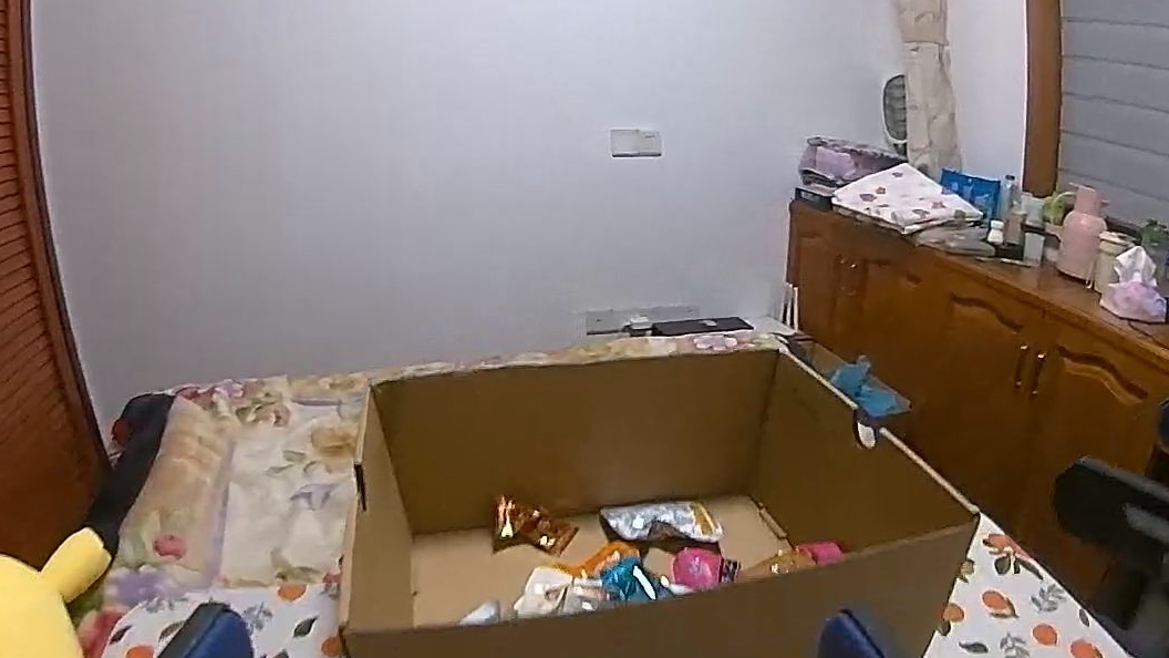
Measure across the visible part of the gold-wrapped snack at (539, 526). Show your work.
Physical span ≈ 5.8 cm
Edges: (496, 522), (575, 530)
Span in pixels = √((575 − 496)² + (530 − 522)²) = 79 px
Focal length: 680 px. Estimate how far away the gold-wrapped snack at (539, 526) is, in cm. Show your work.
Distance = focal length × physical span ÷ span in pixels = 680 × 5.8 ÷ 79 = 49.9 cm
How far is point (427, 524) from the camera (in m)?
0.49
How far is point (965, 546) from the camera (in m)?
0.29
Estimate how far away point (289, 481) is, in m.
1.07
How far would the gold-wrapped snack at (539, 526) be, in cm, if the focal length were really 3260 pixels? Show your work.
Distance = focal length × physical span ÷ span in pixels = 3260 × 5.8 ÷ 79 = 239.3 cm
